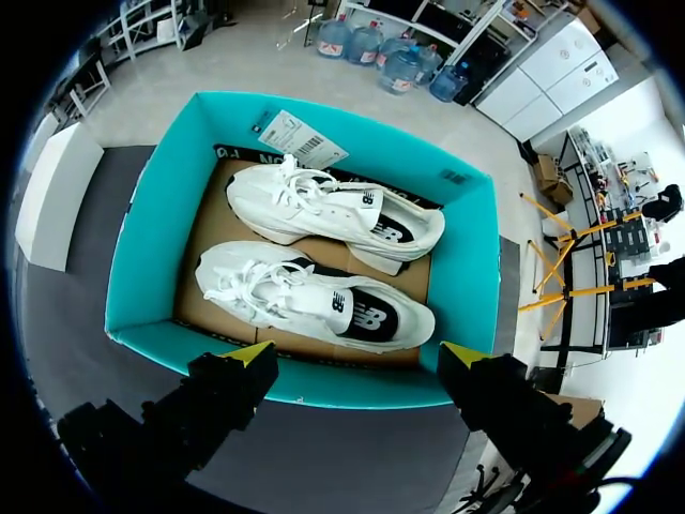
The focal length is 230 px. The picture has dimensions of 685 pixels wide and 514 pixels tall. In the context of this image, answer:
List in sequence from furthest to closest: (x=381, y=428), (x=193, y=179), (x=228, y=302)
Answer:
(x=381, y=428)
(x=193, y=179)
(x=228, y=302)

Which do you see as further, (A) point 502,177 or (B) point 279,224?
(A) point 502,177

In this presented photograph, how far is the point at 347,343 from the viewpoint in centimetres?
22.1

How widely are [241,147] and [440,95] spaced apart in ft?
7.27

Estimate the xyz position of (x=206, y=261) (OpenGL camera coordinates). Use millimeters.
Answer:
(-184, 2, -225)

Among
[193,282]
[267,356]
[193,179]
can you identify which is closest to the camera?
[267,356]

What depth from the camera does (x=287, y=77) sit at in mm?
1247

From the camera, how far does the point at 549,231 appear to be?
1719 millimetres

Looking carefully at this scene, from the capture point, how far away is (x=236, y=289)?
7.59 inches

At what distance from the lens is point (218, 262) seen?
8.88 inches

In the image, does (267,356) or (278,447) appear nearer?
(267,356)

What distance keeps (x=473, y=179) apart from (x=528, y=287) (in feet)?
6.12

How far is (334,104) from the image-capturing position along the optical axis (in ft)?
4.26

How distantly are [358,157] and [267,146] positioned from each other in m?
0.13

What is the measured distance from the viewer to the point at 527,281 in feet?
5.09

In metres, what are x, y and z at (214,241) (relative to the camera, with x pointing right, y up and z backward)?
(-0.211, 0.032, -0.279)

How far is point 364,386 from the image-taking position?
21.1cm

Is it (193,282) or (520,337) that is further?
(520,337)

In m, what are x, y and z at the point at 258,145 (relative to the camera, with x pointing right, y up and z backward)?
(-0.143, 0.168, -0.265)

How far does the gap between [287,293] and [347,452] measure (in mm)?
301

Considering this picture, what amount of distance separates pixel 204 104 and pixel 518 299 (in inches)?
27.83

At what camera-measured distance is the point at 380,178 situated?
12.54 inches

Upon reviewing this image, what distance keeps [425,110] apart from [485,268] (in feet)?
6.23
